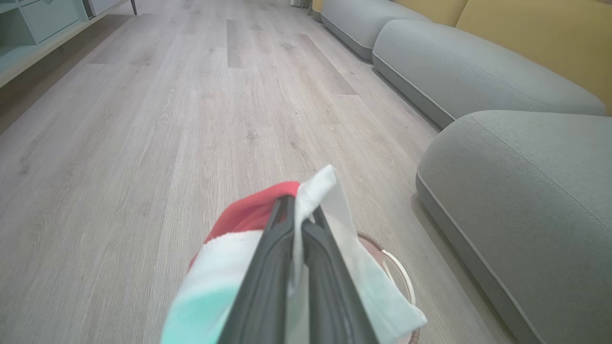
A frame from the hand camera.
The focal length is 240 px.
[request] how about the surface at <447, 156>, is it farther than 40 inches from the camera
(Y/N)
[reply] N.
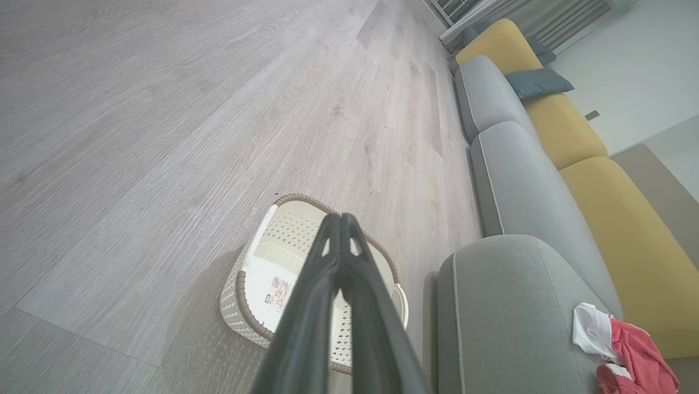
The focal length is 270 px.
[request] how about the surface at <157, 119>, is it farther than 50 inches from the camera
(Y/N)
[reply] N.
